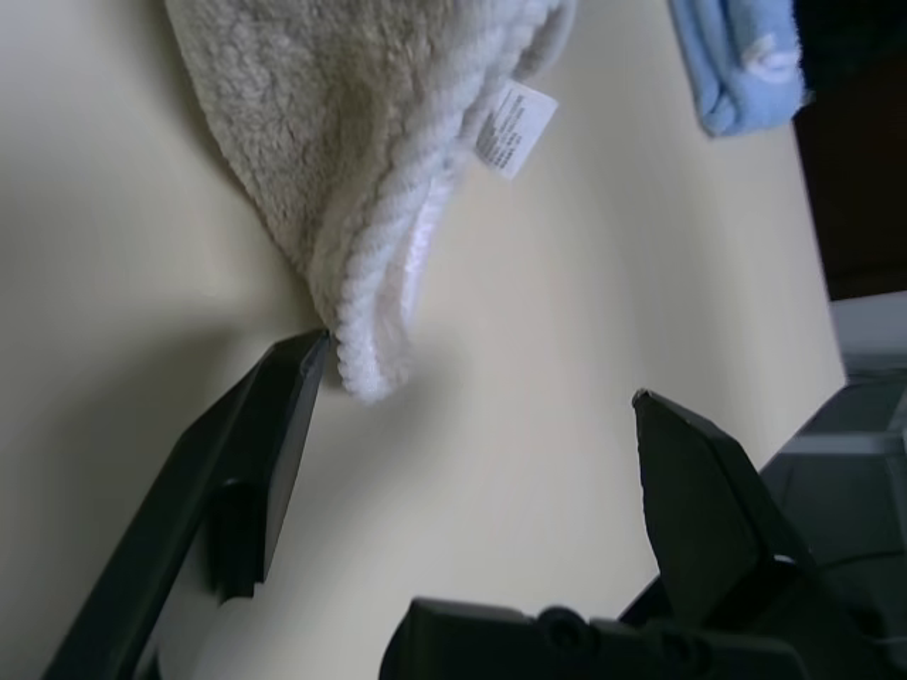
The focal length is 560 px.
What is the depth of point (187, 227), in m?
0.14
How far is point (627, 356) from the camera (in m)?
0.27
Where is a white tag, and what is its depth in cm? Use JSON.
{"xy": [502, 152], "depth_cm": 22.6}
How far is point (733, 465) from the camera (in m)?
0.09
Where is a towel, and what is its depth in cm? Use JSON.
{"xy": [741, 46], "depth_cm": 33.8}
